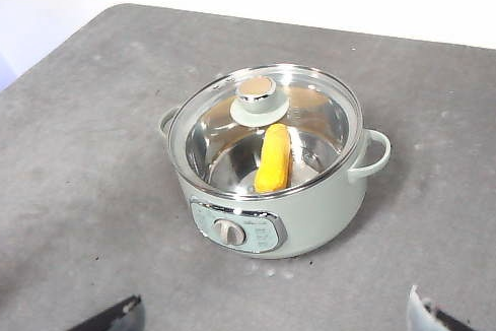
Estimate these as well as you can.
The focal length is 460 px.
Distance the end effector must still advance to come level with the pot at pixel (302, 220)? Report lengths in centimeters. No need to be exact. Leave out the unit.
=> 37
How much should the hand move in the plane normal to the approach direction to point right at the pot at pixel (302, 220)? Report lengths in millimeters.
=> 22 right and 118 down
